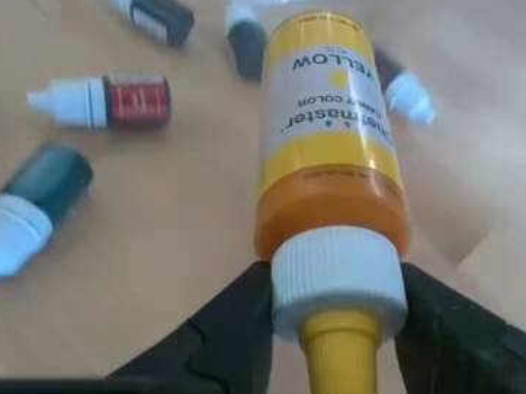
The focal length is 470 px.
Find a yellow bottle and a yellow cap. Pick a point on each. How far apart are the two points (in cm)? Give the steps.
Yellow bottle: pixel (333, 226), depth ≈ 9.6 cm
Yellow cap: pixel (340, 333), depth ≈ 8.4 cm
Offset in the image plane ≈ 1.9 cm
Depth offset = 9.6 - 8.4 = 1.2 cm
Distance = sqrt(offset in the image plane^2 + depth offset^2) = sqrt(1.9^2 + 1.2^2) = 2.2 cm
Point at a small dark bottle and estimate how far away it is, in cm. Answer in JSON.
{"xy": [153, 9], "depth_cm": 21.8}
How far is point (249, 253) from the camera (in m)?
0.170
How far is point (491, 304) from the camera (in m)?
0.183
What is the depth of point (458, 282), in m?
0.186
